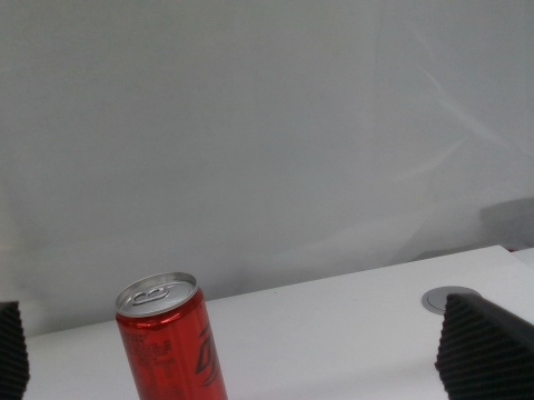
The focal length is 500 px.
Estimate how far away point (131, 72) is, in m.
0.56
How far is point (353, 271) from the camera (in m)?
0.65
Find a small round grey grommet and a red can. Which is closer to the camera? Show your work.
Small round grey grommet: at (435, 296), depth ≈ 52.7 cm
Red can: at (161, 309), depth ≈ 29.7 cm
Depths: 29.7 < 52.7
Closer: red can
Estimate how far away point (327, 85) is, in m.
0.57
